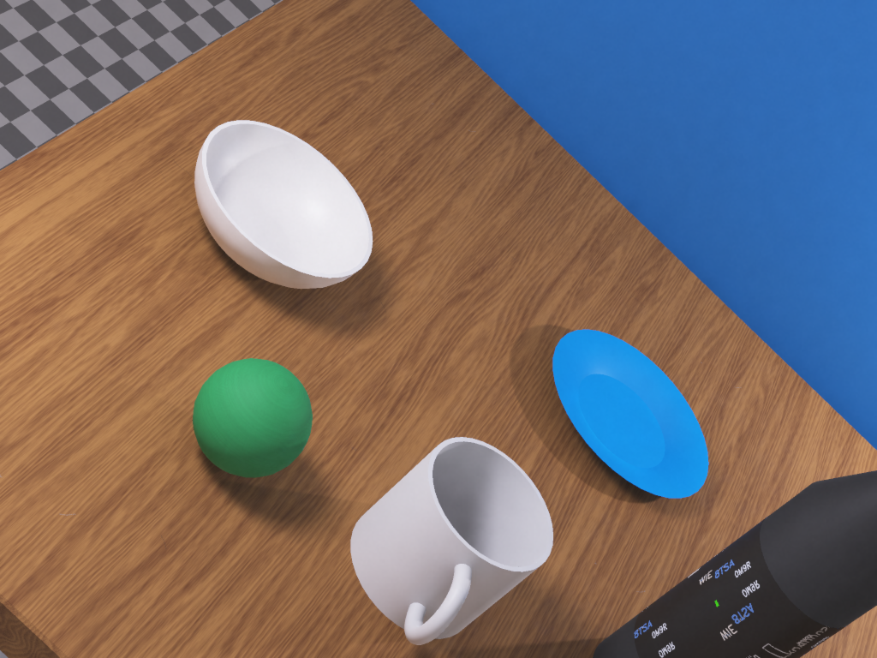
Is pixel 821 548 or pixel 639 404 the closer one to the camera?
pixel 821 548

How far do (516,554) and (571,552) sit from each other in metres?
0.12

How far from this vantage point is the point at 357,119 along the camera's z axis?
1.27 m

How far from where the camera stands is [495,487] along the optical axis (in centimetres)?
100.9

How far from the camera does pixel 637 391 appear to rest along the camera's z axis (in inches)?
50.11

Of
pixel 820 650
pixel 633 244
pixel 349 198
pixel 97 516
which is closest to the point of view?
pixel 97 516

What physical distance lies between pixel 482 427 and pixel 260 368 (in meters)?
0.24

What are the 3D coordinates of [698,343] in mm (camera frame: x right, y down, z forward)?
(212, 12, 1386)

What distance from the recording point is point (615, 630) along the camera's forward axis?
1090 millimetres

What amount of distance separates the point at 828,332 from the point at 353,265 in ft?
1.76

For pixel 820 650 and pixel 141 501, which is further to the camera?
pixel 820 650

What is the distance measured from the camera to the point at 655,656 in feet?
3.32

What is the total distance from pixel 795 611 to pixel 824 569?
34 mm

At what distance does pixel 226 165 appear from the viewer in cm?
111.1

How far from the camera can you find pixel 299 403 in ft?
3.06

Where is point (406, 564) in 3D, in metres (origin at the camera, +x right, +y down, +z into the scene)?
(-0.018, 0.131, 0.949)

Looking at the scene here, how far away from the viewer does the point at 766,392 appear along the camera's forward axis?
1.41 metres
